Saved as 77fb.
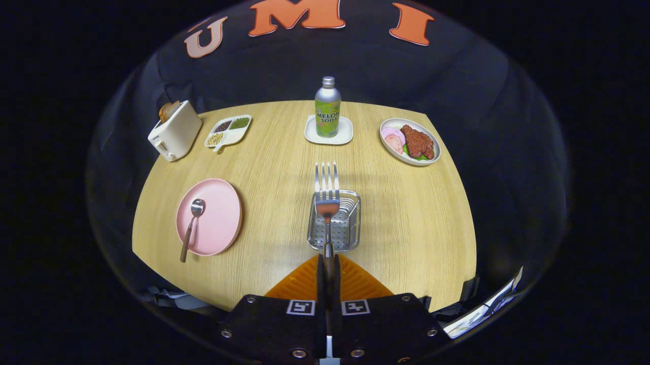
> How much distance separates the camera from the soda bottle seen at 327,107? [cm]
34.2 centimetres
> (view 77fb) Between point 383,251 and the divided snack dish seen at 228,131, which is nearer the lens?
Point 383,251
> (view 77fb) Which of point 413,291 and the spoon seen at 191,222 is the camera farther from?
The spoon seen at 191,222
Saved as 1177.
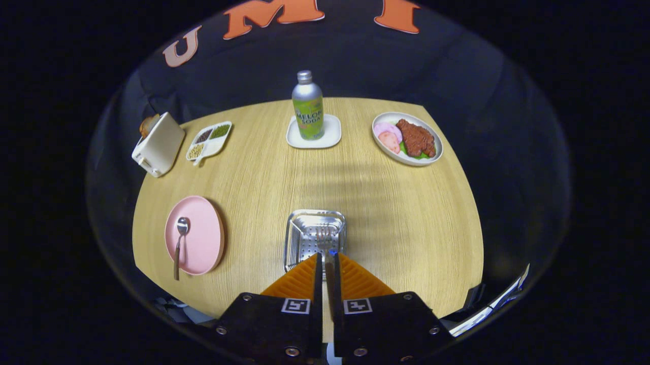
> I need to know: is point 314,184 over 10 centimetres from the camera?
Yep
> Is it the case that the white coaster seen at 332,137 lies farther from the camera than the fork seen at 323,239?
Yep
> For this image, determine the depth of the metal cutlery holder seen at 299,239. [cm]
28.1 centimetres
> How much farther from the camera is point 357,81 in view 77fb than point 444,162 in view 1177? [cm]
16.2 centimetres
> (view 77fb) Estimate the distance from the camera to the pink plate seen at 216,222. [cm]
31.7 centimetres
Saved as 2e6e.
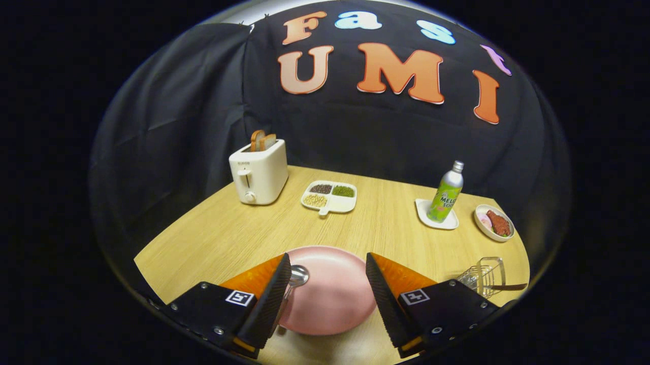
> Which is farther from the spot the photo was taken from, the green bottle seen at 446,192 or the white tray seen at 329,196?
The white tray
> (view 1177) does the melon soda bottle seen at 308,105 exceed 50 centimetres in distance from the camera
Nope
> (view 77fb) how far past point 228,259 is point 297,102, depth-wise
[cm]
28.9 centimetres
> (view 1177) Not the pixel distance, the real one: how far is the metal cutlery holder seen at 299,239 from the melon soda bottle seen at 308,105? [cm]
29.0 centimetres
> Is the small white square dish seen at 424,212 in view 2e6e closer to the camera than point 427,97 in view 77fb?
Yep
